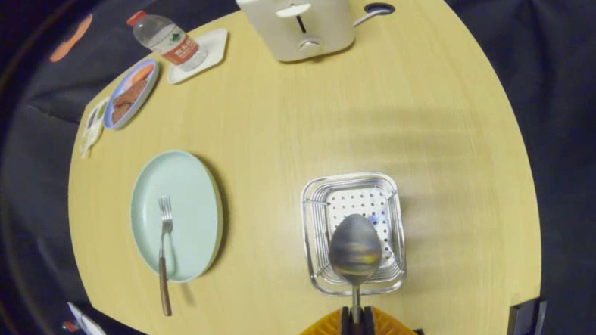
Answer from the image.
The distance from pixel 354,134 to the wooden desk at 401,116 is 67 millimetres.
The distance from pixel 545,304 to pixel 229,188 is 500 millimetres.
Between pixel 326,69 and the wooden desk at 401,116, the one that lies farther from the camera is pixel 326,69.
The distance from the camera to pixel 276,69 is 361 millimetres.
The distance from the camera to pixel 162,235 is 334 millimetres.
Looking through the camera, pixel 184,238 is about 328 millimetres away.
